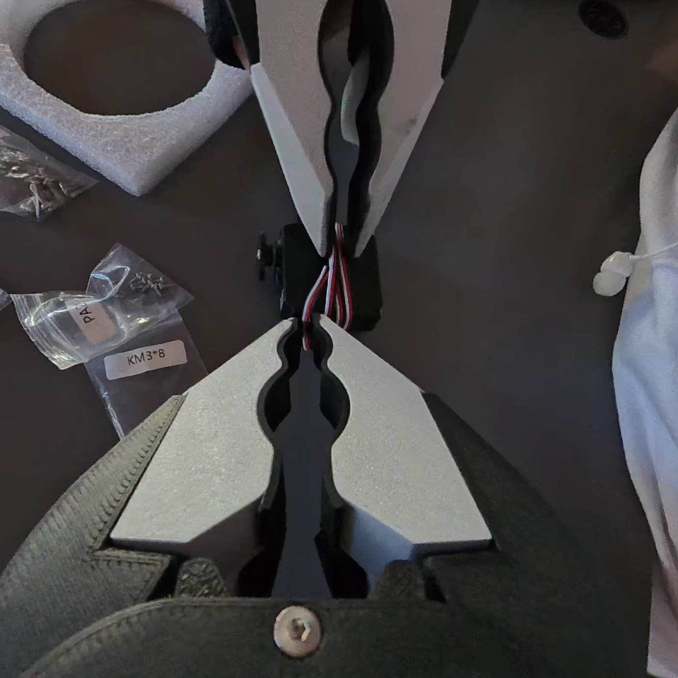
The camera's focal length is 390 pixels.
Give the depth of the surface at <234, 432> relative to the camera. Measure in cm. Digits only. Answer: 8.3
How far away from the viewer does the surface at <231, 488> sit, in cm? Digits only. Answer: 7.1
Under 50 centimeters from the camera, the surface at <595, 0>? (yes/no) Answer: Yes.
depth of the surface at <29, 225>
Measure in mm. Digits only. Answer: 161
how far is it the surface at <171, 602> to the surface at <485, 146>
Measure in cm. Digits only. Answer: 25.0
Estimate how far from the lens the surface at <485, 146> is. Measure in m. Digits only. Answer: 0.230
